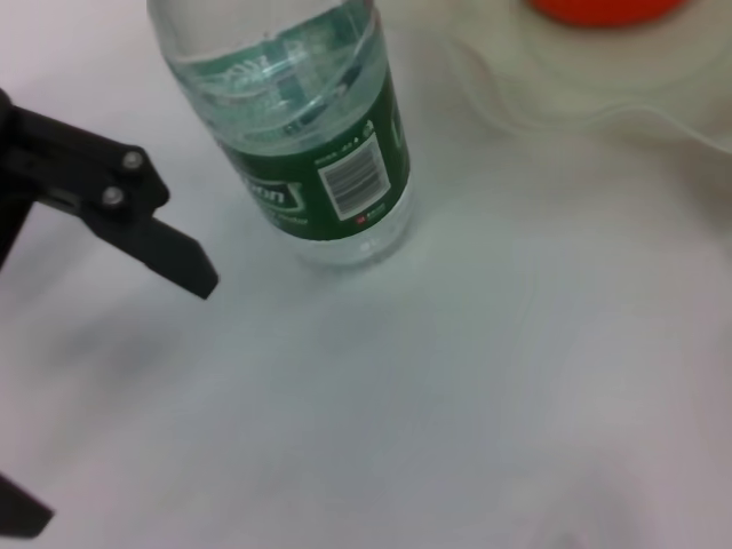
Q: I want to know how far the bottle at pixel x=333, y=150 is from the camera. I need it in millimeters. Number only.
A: 197
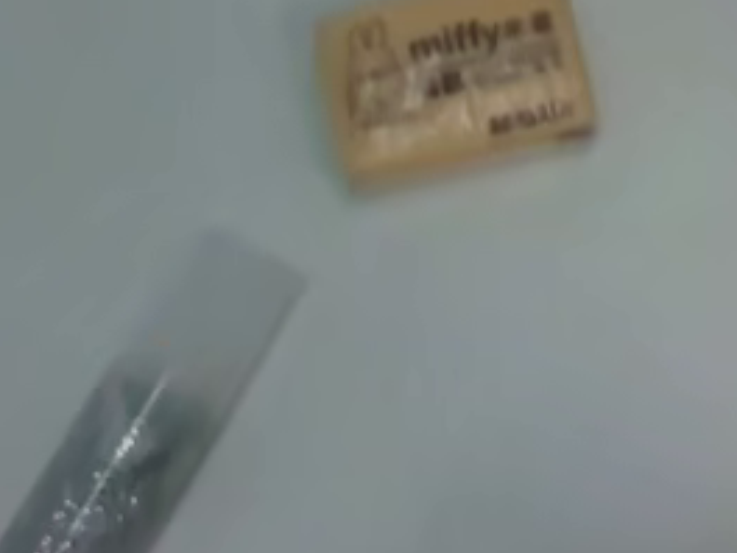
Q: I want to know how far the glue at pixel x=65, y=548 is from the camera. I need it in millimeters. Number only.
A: 202
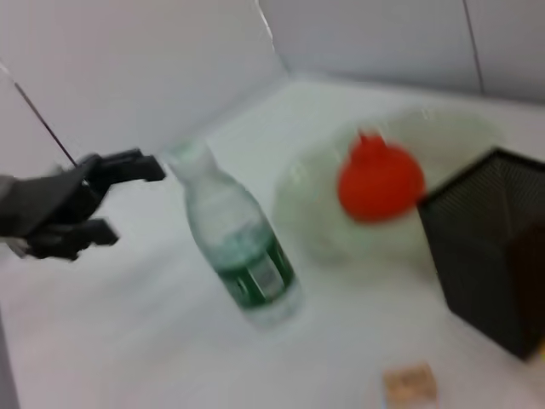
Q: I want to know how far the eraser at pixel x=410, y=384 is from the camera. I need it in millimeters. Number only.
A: 345
